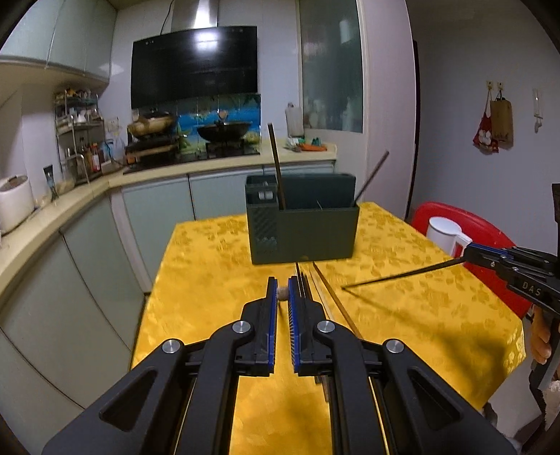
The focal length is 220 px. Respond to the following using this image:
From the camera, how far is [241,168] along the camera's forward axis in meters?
1.029

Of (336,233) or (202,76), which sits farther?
(202,76)

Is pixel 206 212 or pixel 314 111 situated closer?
pixel 206 212

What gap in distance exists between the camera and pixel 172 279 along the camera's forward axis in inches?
15.48

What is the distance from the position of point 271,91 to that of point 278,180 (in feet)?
4.454

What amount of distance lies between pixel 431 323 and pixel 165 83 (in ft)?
5.344

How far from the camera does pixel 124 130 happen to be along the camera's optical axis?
1.166 metres

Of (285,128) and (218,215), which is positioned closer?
(218,215)

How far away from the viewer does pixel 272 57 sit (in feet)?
4.150

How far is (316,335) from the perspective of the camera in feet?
0.238

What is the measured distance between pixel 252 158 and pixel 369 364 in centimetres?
104.4

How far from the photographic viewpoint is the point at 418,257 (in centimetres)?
43.4

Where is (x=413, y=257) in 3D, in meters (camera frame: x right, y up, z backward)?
(0.304, -0.068, -0.437)

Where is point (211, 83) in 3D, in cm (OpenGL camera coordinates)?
(-43.0, 90.9, -114.2)

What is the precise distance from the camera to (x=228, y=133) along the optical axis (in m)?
1.098

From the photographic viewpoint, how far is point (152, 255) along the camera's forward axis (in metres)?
1.079

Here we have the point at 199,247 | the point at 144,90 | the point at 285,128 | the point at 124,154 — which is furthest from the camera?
the point at 285,128

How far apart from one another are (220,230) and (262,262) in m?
0.196

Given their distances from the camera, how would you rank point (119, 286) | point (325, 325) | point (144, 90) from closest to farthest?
1. point (325, 325)
2. point (119, 286)
3. point (144, 90)

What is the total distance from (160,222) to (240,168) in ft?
1.612

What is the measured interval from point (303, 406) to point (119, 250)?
1156mm

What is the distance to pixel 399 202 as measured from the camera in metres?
1.032

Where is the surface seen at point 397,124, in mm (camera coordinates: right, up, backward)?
(542, 475, -841)
